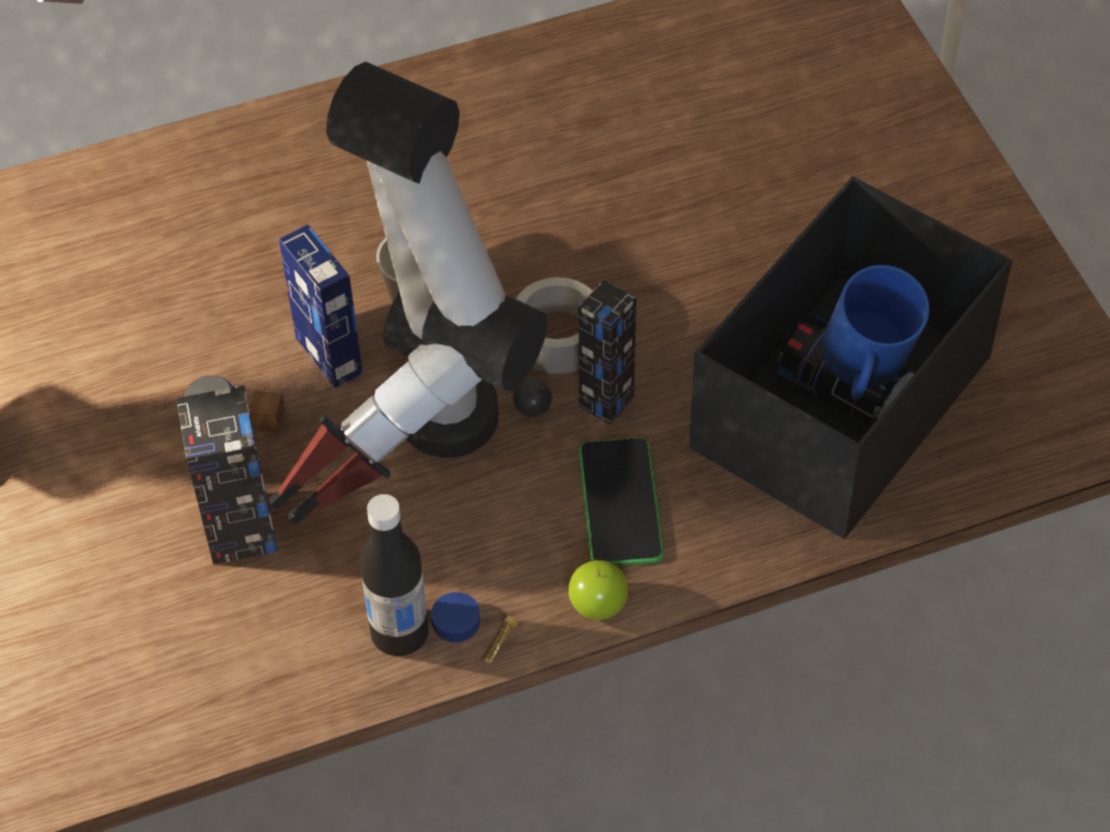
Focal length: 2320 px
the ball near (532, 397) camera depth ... 2.51 meters
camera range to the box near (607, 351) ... 2.43 meters
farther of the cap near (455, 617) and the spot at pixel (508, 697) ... The spot at pixel (508, 697)
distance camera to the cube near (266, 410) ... 2.51 meters
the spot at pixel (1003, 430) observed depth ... 2.52 meters
